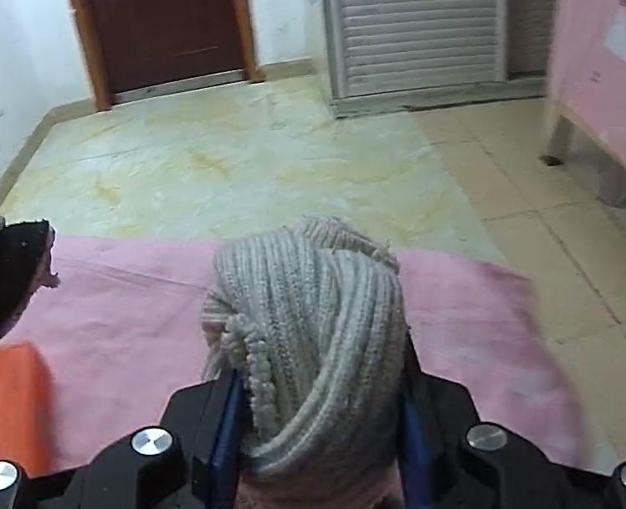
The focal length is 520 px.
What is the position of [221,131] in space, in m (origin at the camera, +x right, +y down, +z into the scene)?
(-0.390, -0.516, 2.115)

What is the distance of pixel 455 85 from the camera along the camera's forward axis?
207.0 cm

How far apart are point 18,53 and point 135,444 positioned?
2.66m

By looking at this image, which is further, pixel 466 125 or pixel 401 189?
pixel 466 125

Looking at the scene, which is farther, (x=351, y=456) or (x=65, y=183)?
(x=65, y=183)

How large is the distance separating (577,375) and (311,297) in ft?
3.74

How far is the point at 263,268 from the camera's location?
4.52 inches

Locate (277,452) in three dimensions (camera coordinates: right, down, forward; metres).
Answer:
(-0.007, 0.037, 0.090)

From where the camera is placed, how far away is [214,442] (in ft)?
0.28

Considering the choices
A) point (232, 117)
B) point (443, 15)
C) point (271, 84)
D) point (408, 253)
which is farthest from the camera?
point (271, 84)

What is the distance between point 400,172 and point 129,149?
116.7 cm

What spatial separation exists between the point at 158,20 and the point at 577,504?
2.67 metres

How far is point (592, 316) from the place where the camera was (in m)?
1.16

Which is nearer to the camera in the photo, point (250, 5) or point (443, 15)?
point (443, 15)

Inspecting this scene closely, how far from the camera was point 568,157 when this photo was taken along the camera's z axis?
5.561 feet

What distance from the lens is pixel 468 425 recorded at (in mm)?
86

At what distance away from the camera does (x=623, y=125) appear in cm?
121.0

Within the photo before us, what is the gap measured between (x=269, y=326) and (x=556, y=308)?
1266 mm

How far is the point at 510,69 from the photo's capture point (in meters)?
2.09

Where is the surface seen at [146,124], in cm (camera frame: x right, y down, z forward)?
(-78.7, -60.3, 227.4)

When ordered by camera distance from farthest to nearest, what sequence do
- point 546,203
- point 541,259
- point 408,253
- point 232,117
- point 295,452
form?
point 232,117
point 546,203
point 541,259
point 408,253
point 295,452

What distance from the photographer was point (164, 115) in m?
2.33

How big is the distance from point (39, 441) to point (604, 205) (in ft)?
5.54
